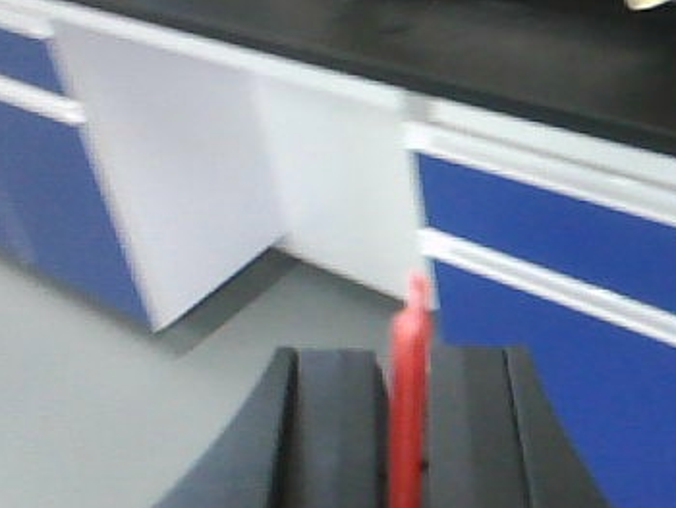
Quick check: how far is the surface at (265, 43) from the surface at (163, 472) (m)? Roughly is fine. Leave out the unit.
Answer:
0.8
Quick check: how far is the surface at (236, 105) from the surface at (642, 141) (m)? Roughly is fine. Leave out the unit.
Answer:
1.0
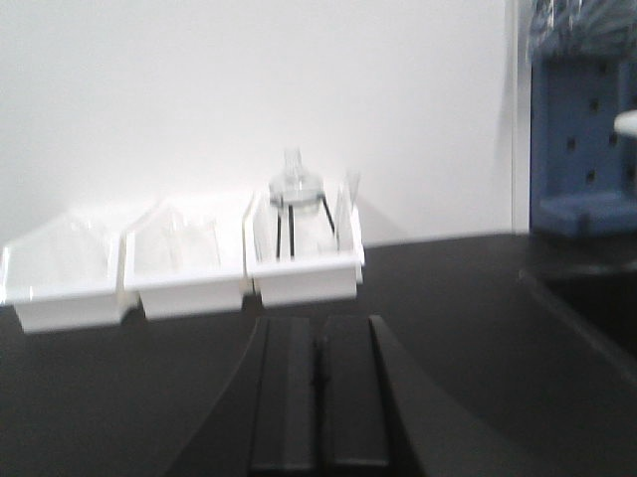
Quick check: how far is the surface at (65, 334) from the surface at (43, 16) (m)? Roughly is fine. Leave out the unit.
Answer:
0.5
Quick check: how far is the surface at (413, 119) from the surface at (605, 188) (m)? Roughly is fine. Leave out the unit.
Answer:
0.3
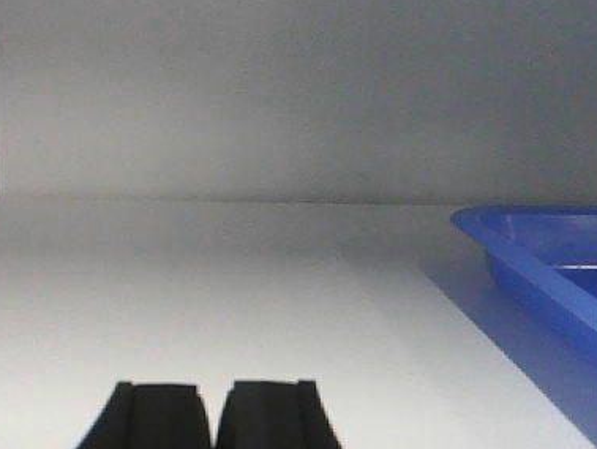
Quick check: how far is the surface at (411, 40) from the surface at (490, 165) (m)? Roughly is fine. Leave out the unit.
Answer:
0.1
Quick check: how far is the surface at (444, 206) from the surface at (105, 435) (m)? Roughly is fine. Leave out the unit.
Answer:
0.5
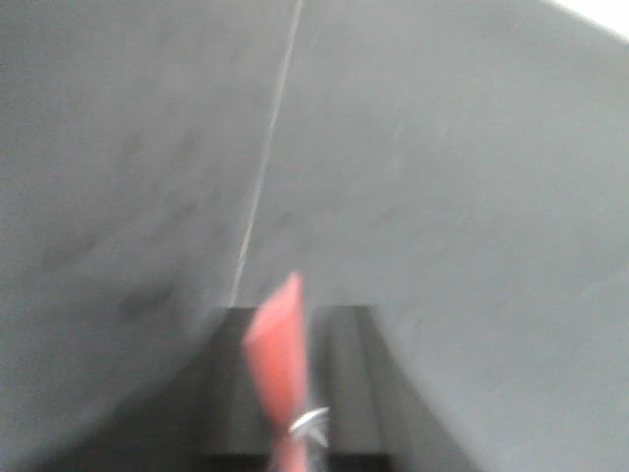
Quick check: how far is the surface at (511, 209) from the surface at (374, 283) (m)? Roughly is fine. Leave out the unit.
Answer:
0.1
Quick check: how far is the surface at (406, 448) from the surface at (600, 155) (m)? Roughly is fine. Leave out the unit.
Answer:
0.3
